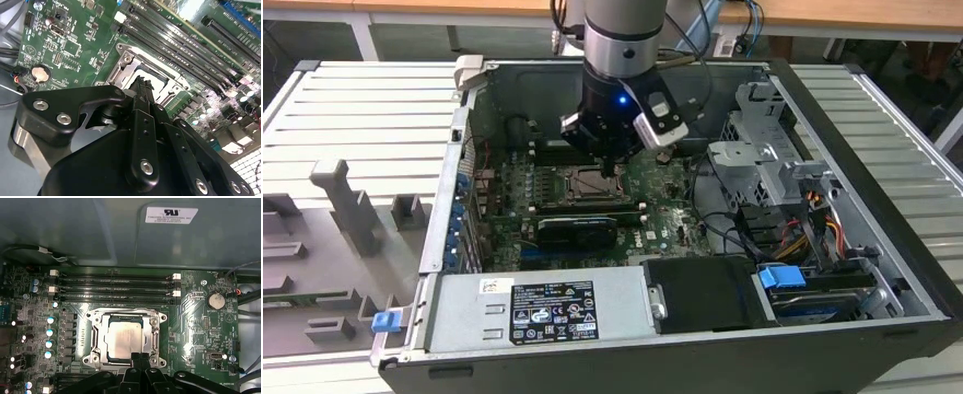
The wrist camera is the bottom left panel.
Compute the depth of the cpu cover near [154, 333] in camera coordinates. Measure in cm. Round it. 20 centimetres
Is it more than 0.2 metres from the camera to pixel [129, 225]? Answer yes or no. no
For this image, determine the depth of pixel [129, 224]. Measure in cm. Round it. 11 centimetres
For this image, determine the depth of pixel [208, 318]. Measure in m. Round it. 0.20 metres
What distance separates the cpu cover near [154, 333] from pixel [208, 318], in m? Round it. 0.07 metres
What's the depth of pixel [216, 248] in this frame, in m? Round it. 0.15 metres
